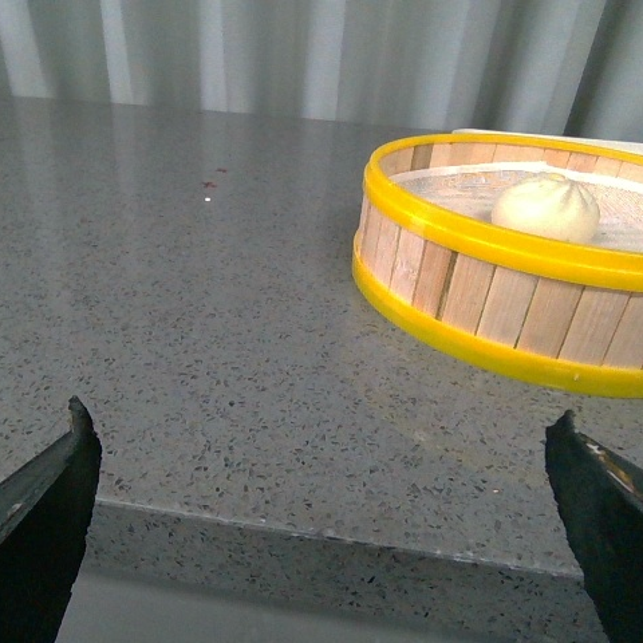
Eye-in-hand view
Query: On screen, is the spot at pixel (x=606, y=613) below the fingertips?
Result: Yes.
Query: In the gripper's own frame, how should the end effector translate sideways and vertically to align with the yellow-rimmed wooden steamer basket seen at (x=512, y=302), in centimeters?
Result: Right 9.7 centimeters; down 3.6 centimeters.
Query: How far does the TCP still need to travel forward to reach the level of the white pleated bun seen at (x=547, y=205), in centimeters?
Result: 21.2 centimeters.
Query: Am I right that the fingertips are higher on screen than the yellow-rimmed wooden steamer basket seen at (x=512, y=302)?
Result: No.
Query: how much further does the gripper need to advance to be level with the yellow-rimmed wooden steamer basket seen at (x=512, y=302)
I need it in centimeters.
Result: 12.9 centimeters.
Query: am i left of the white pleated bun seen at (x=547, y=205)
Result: Yes.
